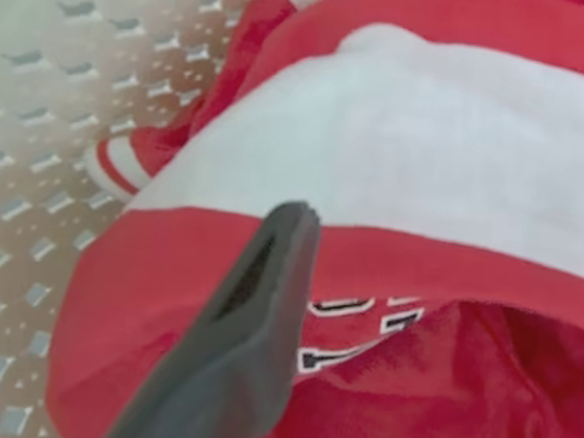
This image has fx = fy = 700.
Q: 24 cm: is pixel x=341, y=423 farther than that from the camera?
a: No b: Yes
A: a
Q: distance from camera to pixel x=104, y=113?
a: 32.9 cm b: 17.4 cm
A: b
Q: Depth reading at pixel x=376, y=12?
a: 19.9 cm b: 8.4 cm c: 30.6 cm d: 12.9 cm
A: d
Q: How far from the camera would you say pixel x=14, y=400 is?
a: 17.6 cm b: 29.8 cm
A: a
